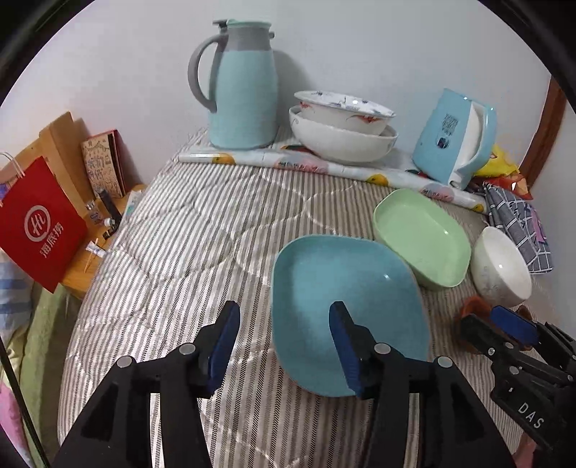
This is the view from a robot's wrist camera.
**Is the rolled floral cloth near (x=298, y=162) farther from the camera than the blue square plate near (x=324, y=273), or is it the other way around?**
The more distant is the rolled floral cloth.

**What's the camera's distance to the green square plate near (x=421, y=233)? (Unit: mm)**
It's about 273 mm away.

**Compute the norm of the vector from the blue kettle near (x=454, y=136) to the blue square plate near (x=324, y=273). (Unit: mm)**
The distance is about 369 mm.

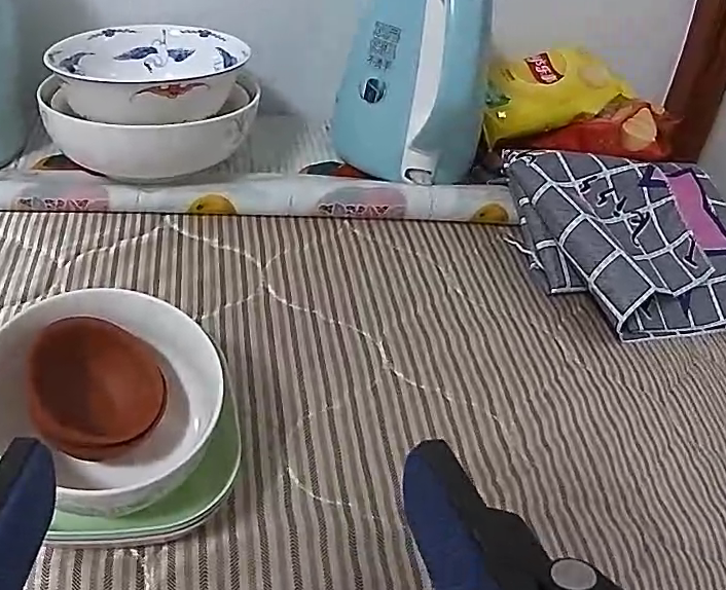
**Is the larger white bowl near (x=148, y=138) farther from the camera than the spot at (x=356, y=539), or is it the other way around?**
The more distant is the larger white bowl near (x=148, y=138).

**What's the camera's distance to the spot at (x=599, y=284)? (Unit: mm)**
It's about 480 mm away.

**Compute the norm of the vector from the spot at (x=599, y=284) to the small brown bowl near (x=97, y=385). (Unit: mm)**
The distance is about 375 mm.

